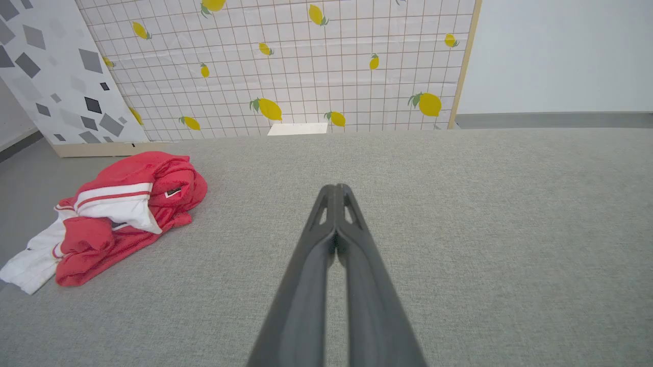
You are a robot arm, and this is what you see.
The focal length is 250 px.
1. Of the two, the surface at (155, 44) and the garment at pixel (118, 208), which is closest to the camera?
the garment at pixel (118, 208)
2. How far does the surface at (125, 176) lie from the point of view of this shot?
25.8 centimetres
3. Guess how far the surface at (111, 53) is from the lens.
84.6 centimetres
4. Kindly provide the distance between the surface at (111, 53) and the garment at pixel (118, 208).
93.8 centimetres
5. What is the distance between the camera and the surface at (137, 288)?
22.6 centimetres
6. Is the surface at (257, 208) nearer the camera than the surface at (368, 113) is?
yes
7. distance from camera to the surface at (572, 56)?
91.3 centimetres
